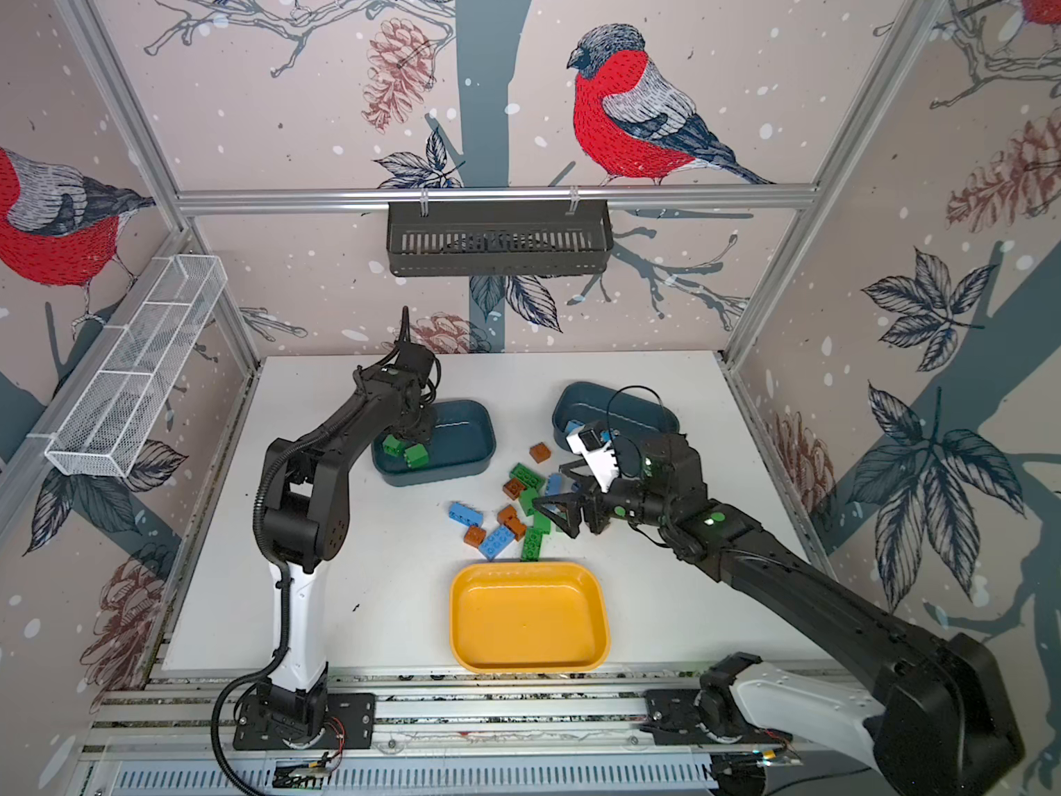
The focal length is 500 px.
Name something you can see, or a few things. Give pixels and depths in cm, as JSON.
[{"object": "black hanging wire basket", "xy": [433, 238], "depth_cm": 110.1}, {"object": "yellow plastic tray", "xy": [507, 617], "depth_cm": 84.5}, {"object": "white wire mesh shelf", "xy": [151, 344], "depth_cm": 84.1}]
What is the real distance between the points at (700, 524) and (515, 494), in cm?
42.5
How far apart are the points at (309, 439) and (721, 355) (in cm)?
109.6
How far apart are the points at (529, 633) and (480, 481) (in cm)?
29.9
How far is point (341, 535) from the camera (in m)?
0.60
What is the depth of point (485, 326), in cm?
123.5
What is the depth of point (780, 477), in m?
1.08
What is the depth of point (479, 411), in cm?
107.0
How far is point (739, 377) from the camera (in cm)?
127.4
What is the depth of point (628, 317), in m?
1.23
